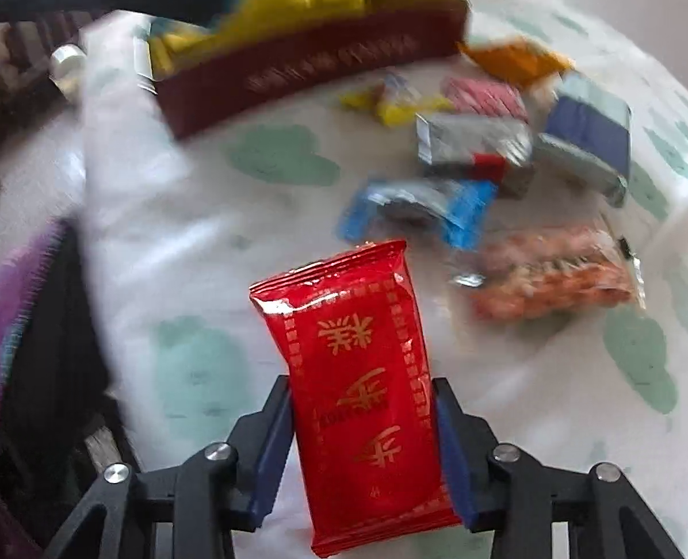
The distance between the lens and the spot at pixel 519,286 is 130 millimeters.
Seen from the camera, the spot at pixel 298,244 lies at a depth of 163 millimeters.
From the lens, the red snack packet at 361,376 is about 109 millimeters away.
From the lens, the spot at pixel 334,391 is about 108 millimeters away.
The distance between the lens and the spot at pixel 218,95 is 188 millimeters.
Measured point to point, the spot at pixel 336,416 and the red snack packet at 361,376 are 15 millimeters apart.
